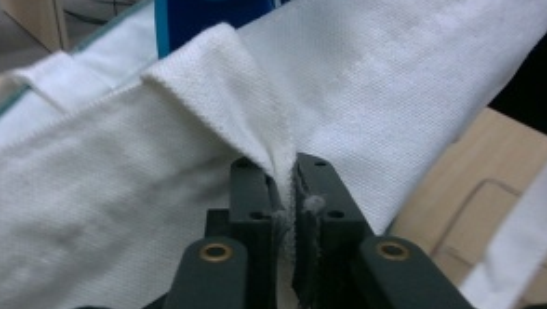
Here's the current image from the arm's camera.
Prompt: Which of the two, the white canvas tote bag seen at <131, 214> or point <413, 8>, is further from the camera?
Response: Point <413, 8>

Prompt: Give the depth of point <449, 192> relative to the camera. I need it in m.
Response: 0.399 m

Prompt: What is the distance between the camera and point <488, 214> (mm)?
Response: 385 mm

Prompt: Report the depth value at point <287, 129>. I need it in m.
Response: 0.114 m

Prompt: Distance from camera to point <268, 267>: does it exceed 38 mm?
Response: Yep

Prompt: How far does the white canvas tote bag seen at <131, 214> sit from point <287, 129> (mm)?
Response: 49 mm

